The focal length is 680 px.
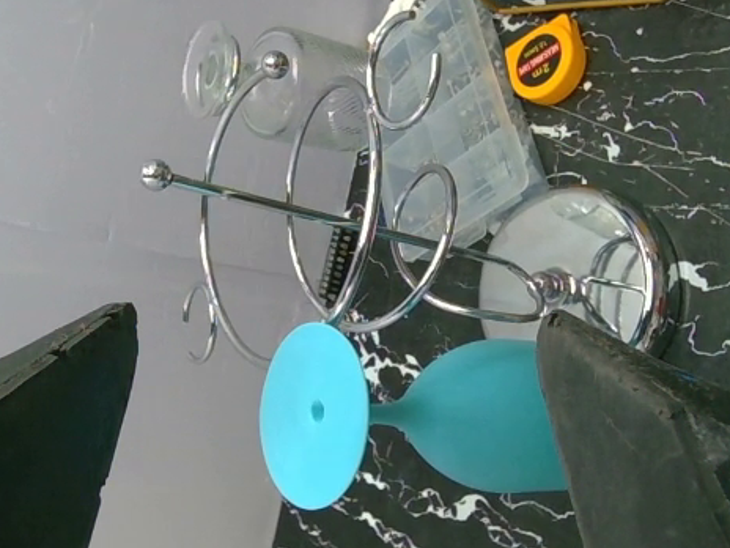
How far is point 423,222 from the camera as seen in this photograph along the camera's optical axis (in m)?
0.540

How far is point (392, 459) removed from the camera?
23.45 inches

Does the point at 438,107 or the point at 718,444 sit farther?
the point at 438,107

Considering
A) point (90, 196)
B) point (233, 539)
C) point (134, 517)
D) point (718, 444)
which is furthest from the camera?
point (233, 539)

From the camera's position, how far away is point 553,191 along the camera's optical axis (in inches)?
18.89

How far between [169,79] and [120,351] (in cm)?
48.1

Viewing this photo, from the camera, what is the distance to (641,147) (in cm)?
44.8

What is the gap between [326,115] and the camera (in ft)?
1.309

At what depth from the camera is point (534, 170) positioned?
496mm

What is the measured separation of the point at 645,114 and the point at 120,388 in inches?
16.10

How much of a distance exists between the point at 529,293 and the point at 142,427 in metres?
0.369

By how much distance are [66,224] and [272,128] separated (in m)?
0.243

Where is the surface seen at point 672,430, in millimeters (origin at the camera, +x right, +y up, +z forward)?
(40, -20, 91)

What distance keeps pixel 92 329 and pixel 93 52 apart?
476mm

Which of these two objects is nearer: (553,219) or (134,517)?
(553,219)

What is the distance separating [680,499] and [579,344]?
0.041 metres

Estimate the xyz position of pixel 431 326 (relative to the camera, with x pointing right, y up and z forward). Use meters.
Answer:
(0.056, -0.044, 0.578)

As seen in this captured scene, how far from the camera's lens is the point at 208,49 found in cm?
37.7

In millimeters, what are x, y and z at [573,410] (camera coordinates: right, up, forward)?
(39, -25, 129)

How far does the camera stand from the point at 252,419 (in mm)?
680

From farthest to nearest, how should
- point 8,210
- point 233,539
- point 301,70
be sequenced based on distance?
point 233,539 → point 8,210 → point 301,70

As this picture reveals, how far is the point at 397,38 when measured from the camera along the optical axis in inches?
23.31

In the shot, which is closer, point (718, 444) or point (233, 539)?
point (718, 444)
